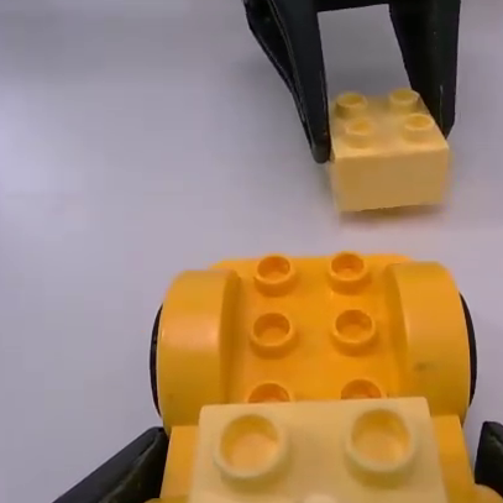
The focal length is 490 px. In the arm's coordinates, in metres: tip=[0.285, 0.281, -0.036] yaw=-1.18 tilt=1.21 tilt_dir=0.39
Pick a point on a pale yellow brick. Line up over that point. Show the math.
Pale yellow brick: pixel (318, 486)
Where the gripper would land: (326, 454)
Offset right in the image ~ -0.001 m
Offset up in the image ~ -0.017 m
Image right, in the arm's axes = (cos(yaw), sin(yaw)) = (cos(-1.18), sin(-1.18)) = (0.381, -0.925)
Image up, in the arm's axes = (-sin(yaw), cos(yaw)) = (0.925, 0.381)
Move = offset right * image right + offset up * image up = -0.001 * (0.381, -0.925) + (-0.017) * (0.925, 0.381) = (-0.016, -0.006) m
Goal = tip + move = (0.285, 0.281) + (-0.016, -0.006) = (0.269, 0.275) m
Length of the move = sqrt((-0.016)**2 + (-0.006)**2) = 0.017 m
Lined up already (within 0.02 m)? 0.017 < 0.02, so yes
